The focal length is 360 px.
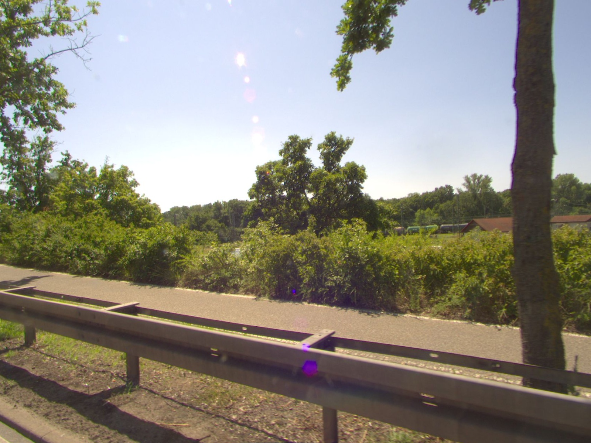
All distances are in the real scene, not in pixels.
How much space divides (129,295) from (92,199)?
11.2 metres

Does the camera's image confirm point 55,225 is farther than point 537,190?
Yes

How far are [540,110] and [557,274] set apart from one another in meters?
0.96

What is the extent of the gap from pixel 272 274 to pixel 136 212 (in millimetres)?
10437

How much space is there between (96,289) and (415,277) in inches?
262

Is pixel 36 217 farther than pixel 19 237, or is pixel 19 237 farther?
pixel 36 217

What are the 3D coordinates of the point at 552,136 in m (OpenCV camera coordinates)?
(1.54, -0.49, 2.27)

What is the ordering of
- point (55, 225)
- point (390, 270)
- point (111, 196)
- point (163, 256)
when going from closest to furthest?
1. point (390, 270)
2. point (163, 256)
3. point (55, 225)
4. point (111, 196)

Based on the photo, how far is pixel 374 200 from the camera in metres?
12.2

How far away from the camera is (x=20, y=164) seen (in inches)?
712

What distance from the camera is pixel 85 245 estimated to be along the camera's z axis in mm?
10370

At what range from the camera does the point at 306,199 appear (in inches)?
577

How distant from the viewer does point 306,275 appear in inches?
255

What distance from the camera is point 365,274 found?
6233 millimetres

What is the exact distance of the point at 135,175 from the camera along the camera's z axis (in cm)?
1759

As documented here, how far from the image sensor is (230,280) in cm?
743

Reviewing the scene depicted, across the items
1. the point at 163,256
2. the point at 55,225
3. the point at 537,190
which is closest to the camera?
the point at 537,190

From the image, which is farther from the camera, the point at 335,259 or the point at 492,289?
the point at 335,259

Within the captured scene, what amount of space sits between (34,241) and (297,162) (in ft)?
31.6

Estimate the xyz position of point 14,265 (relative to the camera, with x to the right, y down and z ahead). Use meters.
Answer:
(-9.73, 1.48, 12.08)

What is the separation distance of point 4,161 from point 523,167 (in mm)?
22479

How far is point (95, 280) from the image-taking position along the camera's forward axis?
8.90m

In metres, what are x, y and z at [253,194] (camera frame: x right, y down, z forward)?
(-1.69, -1.03, 14.31)
